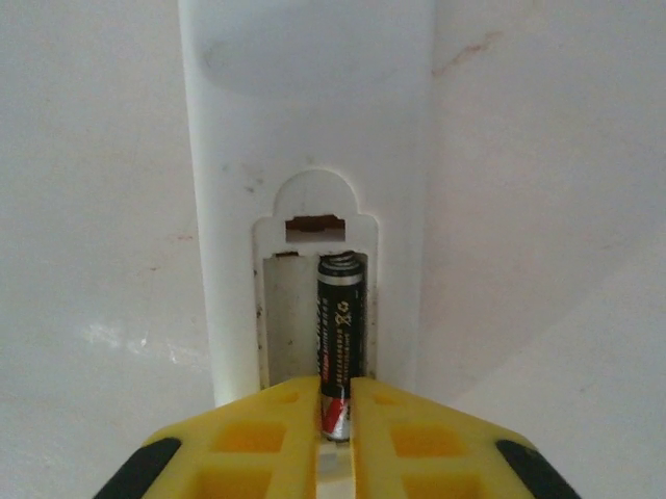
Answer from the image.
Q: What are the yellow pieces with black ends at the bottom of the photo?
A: The gripper's fingers
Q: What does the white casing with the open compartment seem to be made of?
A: Hard plastic
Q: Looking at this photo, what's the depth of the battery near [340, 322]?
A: About 88mm
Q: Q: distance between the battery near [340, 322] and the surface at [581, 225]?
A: About 66mm
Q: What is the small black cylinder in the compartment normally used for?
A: Powering small electronic devices
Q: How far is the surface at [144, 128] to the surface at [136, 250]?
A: About 30mm
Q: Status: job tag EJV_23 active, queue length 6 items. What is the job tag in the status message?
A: The job tag is EJV_23.
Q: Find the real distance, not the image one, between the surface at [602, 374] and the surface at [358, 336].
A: About 76mm
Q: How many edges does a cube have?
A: A cube has 12 edges.
